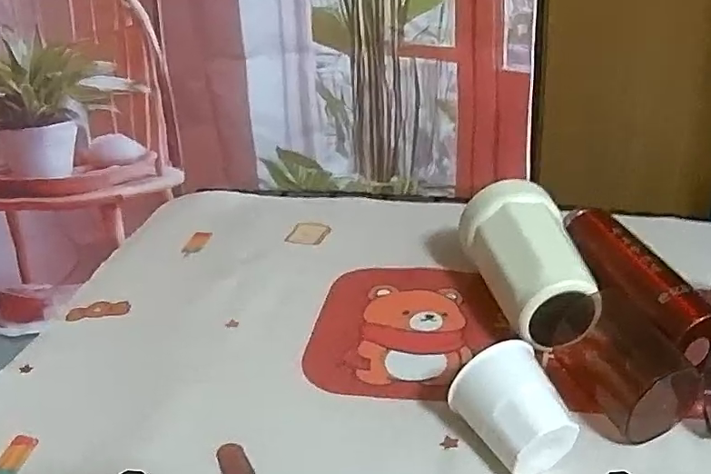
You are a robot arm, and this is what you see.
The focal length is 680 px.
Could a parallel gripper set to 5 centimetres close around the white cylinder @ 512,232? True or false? False
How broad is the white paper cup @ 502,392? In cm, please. 5.5
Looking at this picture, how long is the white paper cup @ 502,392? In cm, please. 8.3
